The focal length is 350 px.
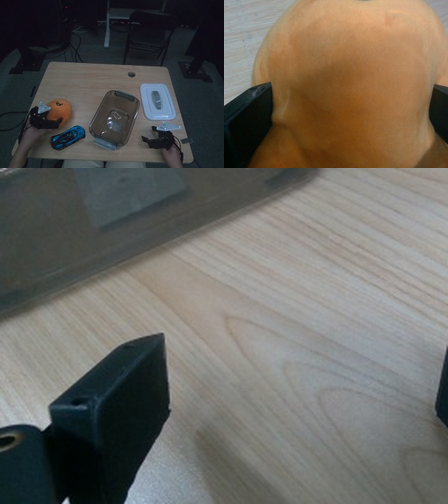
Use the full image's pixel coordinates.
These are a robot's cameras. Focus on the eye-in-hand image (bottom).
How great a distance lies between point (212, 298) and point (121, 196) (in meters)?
0.093

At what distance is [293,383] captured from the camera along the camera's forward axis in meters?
0.114

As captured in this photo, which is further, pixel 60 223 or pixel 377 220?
pixel 60 223

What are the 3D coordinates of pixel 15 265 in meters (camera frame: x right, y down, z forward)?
(-0.098, -0.033, 0.180)

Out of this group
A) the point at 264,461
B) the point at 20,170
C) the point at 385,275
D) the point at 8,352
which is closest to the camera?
the point at 264,461

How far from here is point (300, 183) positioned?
168mm

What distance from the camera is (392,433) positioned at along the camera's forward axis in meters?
0.097

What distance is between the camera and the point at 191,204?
0.581 ft

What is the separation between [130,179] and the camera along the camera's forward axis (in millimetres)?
201

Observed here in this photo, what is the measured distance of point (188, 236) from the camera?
0.165m

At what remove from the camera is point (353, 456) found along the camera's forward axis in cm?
9.7

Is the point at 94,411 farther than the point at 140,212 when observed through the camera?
No

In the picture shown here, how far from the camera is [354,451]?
3.84 inches

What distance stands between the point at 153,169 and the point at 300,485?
182 millimetres

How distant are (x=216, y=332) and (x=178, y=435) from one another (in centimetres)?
4.0

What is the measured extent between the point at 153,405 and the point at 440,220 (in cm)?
13.4

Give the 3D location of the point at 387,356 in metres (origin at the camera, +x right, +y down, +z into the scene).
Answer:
(0.054, 0.007, 0.110)
